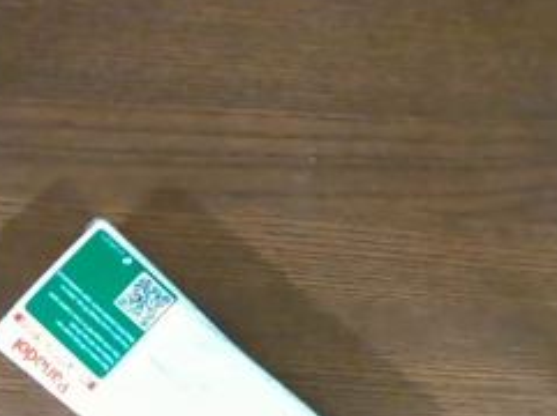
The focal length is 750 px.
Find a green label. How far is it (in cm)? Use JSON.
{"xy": [100, 301], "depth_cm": 22.9}
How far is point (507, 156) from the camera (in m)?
0.275
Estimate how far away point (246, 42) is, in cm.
27.1
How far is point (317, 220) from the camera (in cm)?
26.7
